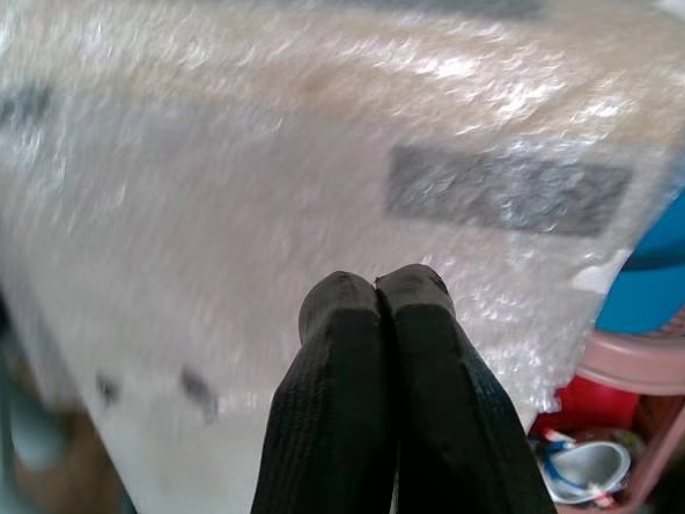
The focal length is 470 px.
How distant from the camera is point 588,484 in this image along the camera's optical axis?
76.4 centimetres

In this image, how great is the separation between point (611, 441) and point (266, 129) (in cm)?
78.2

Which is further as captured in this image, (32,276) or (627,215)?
(32,276)

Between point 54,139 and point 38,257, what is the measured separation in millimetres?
108

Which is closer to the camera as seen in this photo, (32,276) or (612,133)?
(612,133)

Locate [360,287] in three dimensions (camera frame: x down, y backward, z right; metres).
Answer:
(0.005, -0.086, 0.003)

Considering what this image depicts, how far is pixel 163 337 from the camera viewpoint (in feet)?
1.23

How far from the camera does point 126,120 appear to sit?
298 millimetres

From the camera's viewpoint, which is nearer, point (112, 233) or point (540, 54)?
point (540, 54)

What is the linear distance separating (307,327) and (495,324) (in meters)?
0.28

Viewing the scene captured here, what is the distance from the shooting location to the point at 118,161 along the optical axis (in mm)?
313

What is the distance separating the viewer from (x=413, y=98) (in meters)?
0.27

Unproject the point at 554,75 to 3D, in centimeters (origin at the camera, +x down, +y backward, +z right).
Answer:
(-9.7, -25.1, 11.3)

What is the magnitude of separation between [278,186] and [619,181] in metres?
0.20

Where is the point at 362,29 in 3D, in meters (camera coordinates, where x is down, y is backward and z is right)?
(-0.124, -0.255, 0.011)

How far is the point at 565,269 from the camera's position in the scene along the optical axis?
30.4cm

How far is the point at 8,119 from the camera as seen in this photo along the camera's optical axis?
31.5cm

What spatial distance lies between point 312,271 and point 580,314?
7.27 inches

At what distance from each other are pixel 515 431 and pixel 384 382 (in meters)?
0.02

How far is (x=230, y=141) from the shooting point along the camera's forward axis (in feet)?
0.96

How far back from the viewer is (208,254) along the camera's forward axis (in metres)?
0.33
